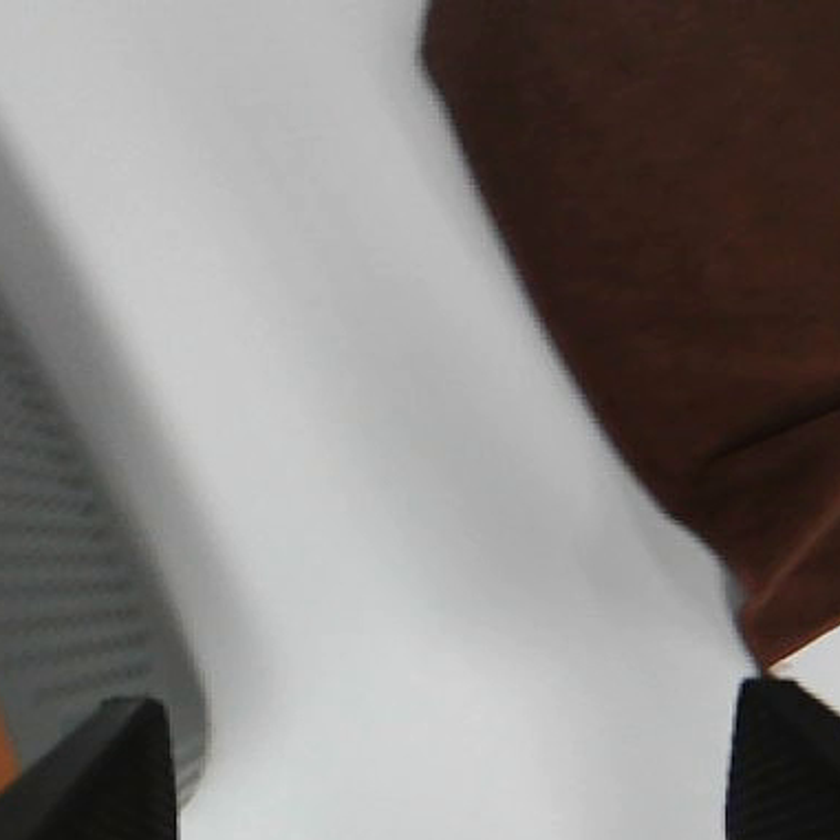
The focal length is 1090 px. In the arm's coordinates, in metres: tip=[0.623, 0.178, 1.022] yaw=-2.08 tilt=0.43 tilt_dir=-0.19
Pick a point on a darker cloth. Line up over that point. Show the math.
Darker cloth: at (830, 241)
Where the gripper would land: (530, 600)
Offset right in the picture: about 0.108 m
Offset up in the picture: about 0.135 m
Picture right, in the arm's axes = (cos(yaw), sin(yaw)) = (cos(-2.08), sin(-2.08)) = (-0.487, -0.873)
Picture up, in the arm's axes = (-sin(yaw), cos(yaw)) = (0.873, -0.487)
Move = offset right * picture right + offset up * picture up = 0.108 * (-0.487, -0.873) + 0.135 * (0.873, -0.487) = (0.065, -0.160) m
Goal = tip + move = (0.623, 0.178) + (0.065, -0.160) = (0.688, 0.018) m
Distance to move = sqrt(0.065^2 + (-0.160)^2) = 0.173 m
Lined up before moving (within 0.02 m)? 0.173 >= 0.02, so no
